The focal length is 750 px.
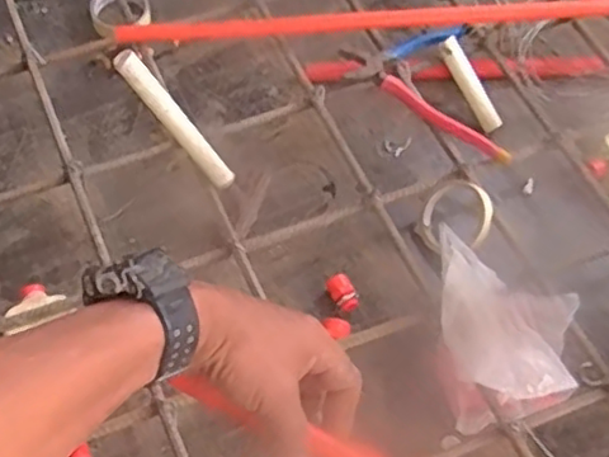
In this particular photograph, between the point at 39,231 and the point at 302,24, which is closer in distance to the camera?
the point at 39,231

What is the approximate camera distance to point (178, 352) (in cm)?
39.2

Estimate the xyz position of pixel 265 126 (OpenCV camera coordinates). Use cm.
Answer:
(-5.4, -13.5, 102.7)

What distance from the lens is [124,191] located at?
957 mm

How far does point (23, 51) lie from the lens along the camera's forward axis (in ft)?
3.286

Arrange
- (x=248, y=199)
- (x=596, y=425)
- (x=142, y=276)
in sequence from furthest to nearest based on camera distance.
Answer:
(x=248, y=199) → (x=596, y=425) → (x=142, y=276)

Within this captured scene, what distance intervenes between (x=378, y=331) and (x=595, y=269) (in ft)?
1.020

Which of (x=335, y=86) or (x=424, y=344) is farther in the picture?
(x=335, y=86)

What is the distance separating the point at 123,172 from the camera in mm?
952

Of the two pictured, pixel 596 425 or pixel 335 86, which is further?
pixel 335 86

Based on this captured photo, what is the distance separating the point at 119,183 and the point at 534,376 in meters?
0.542

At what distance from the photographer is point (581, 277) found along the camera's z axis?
959 millimetres

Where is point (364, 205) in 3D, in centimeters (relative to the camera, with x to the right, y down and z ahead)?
(7.0, -2.6, 91.6)

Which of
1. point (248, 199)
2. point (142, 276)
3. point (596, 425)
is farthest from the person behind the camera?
point (248, 199)

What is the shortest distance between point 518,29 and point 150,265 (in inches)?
32.30

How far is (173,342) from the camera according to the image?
0.386 m

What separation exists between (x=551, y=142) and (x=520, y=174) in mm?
62

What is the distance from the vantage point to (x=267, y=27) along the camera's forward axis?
990 millimetres

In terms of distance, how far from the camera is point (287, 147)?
40.58 inches

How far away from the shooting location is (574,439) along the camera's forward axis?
33.13 inches

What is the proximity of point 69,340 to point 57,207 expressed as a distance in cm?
62.0

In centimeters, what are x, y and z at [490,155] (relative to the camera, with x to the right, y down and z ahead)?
(22.6, -8.7, 96.9)

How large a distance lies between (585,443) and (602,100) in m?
0.449
